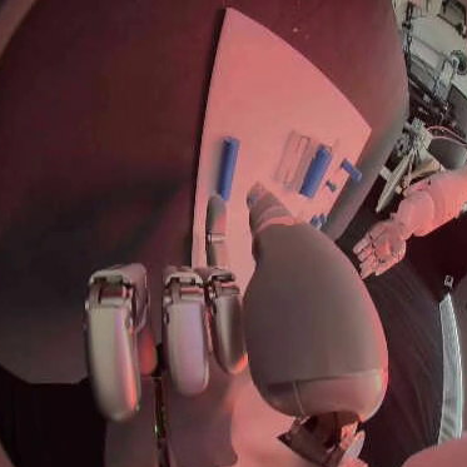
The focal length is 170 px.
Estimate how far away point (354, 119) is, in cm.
23.3
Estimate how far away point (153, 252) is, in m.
0.16
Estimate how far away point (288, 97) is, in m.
0.14
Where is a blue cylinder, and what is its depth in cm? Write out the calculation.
Position in the image: (319, 165)
Opposite edges: (305, 194), (327, 148)
Size in pixels = sqrt((327 - 305)^2 + (194 - 148)^2) = 51 px
Real size: about 6.1 cm
Depth = focal length * real size / size in pixels = 170 * 6.1 / 51 = 20.3 cm
